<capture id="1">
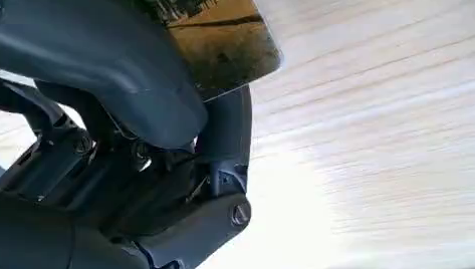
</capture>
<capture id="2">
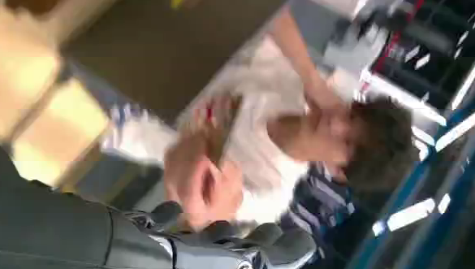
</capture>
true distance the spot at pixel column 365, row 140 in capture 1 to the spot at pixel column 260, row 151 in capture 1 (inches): 1.8
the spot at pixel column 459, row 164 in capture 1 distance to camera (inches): 8.1
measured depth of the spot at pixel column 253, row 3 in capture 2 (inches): 16.5
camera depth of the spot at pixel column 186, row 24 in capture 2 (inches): 16.8
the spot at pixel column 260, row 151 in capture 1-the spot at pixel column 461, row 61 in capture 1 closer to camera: spot at pixel column 461, row 61 in capture 1
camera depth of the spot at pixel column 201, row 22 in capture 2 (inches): 16.6
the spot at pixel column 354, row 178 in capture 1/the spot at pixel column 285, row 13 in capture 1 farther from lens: spot at pixel column 354, row 178 in capture 1
